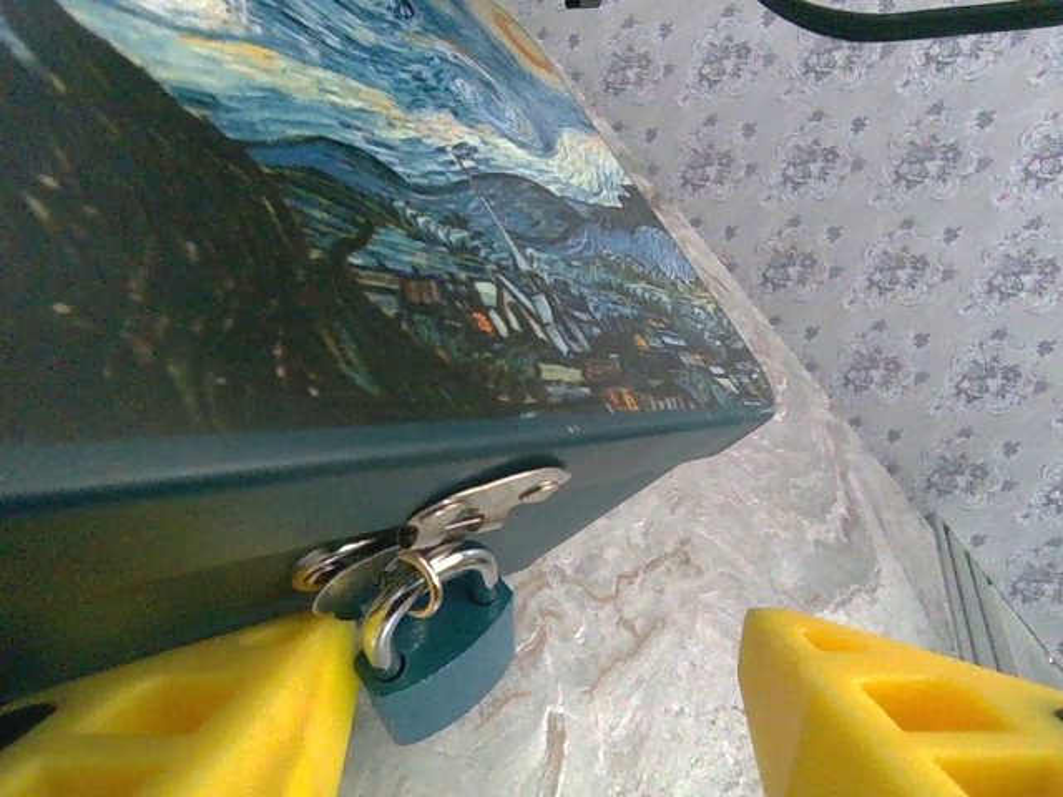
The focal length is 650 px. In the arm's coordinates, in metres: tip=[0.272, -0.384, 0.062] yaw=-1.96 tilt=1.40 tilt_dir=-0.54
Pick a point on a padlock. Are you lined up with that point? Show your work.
Padlock: pixel (429, 668)
Spot straight below the gripper: (499, 673)
Error right in the image ≈ -0.014 m
Error up in the image ≈ -0.005 m
Image right, in the arm's axes = (cos(yaw), sin(yaw)) = (cos(-1.96), sin(-1.96)) = (-0.379, -0.925)
Image up, in the arm's axes = (-sin(yaw), cos(yaw)) = (0.925, -0.379)
Move = error right · image right + error up · image up = -0.014 · (-0.379, -0.925) + (-0.005) · (0.925, -0.379) = (0.001, 0.015) m
Target = tip + move = (0.272, -0.384) + (0.001, 0.015) = (0.273, -0.369) m
Length of the move = √(0.001² + 0.015²) = 0.015 m
Lined up (within 0.02 m)? 0.015 < 0.02, so yes
